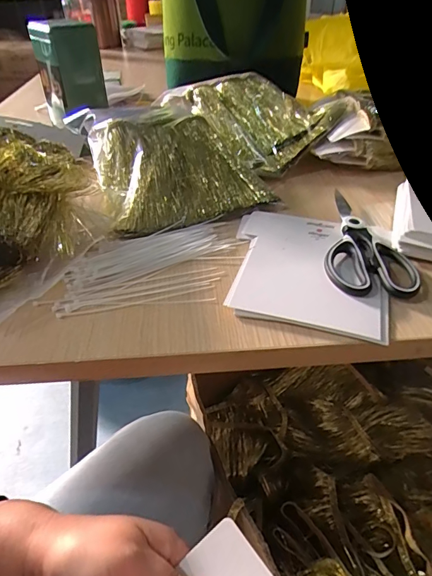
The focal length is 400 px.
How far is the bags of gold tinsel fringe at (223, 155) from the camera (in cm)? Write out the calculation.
Edge pixels: (98, 181), (357, 106)
Physical size across the line of sight ≈ 38.4 cm
Size in pixels = √((357 - 98)² + (181 - 106)²) = 270 px
Distance from the camera = focal length × physical size / size in pixels = 400 × 38.4 / 270 = 56.9 cm
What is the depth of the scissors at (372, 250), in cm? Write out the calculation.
Edge pixels: (335, 200), (421, 284)
Physical size across the line of sight ≈ 12.9 cm
Size in pixels = √((421 - 335)² + (284 - 200)²) = 120 px
Distance from the camera = focal length × physical size / size in pixels = 400 × 12.9 / 120 = 43.0 cm
